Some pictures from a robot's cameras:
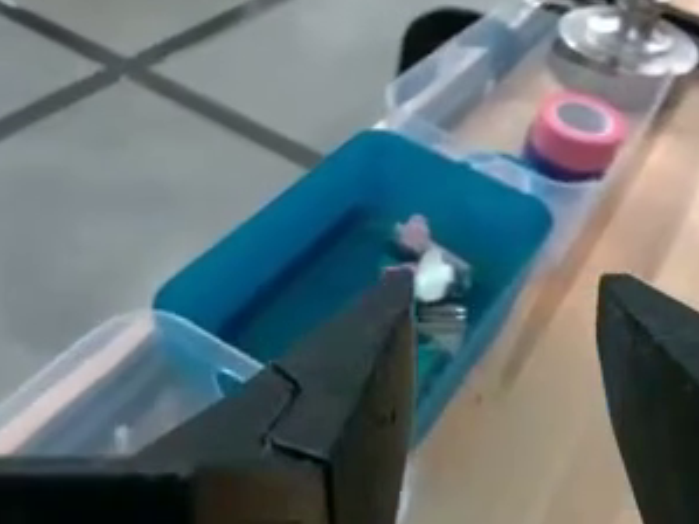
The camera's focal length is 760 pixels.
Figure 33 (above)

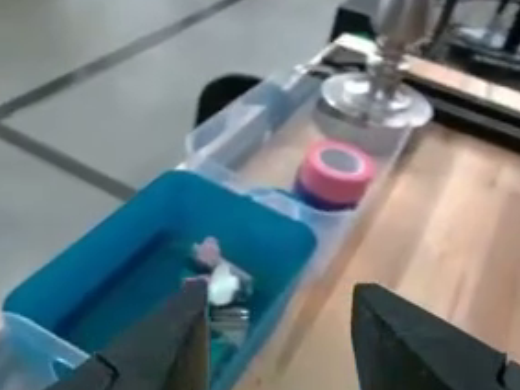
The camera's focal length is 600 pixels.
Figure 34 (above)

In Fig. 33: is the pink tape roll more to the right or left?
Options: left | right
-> right
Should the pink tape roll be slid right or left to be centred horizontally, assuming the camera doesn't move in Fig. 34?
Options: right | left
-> left
